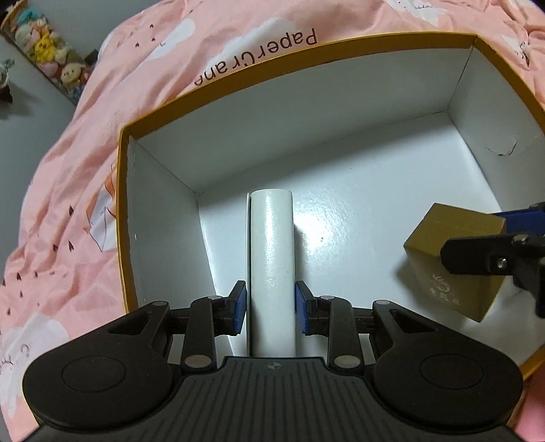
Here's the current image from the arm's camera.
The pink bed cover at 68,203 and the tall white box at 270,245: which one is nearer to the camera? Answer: The tall white box sits closer.
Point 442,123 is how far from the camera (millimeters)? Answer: Maybe 200 millimeters.
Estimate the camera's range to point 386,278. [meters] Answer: 0.178 meters, roughly.
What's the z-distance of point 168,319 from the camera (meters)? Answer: It's roughly 0.086 meters from the lens.
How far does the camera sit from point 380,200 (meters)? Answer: Point 380,200 sits about 0.197 meters away.
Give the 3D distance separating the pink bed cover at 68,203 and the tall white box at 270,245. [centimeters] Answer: 30.9 centimeters
